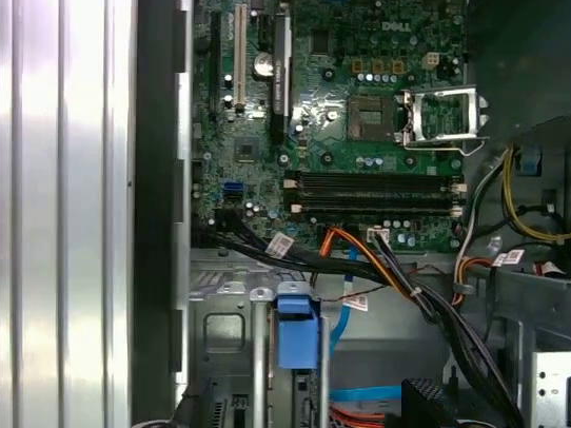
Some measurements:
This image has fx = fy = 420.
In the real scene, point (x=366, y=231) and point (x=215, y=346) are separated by 7 inches, point to point.
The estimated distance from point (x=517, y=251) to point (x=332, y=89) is 8 inches.
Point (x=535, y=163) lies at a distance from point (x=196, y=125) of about 12 inches.
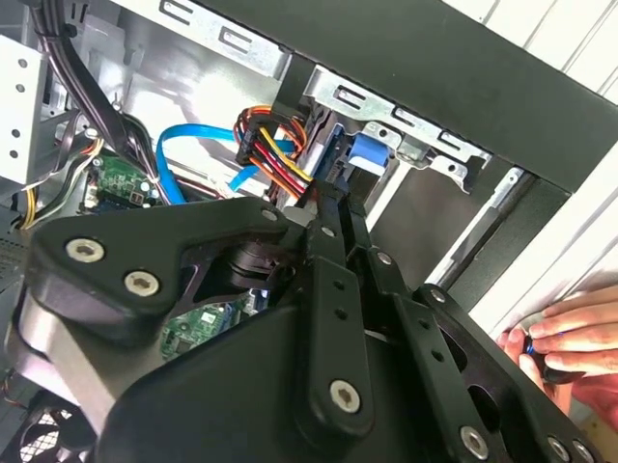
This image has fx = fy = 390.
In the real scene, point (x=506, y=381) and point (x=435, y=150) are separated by 4 inches, point to point.
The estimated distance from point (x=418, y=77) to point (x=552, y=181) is 3 inches.
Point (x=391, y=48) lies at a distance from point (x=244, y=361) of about 5 inches.
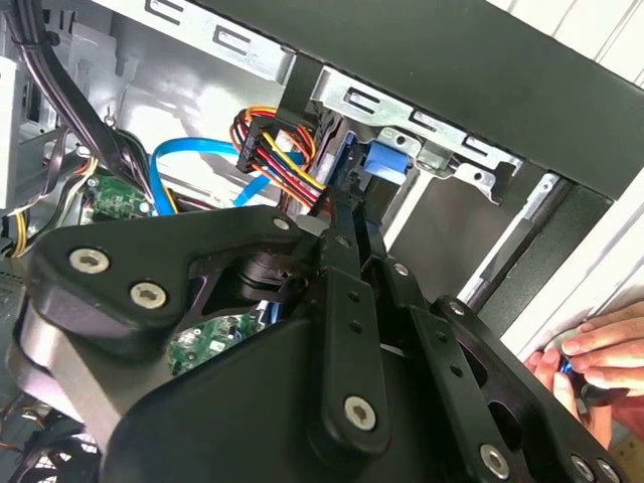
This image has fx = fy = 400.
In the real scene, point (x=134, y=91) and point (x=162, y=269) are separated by 11 inches, point to point.
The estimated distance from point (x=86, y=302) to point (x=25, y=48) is 6 inches.
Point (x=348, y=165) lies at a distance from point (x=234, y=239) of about 3 inches.
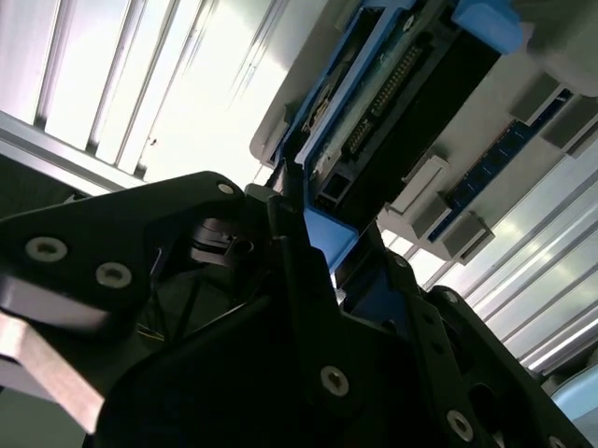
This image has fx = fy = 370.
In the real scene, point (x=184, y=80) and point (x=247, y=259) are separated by 8 inches, point to point.
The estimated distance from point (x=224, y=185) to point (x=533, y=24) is 5 inches.
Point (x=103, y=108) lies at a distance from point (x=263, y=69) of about 5 inches.
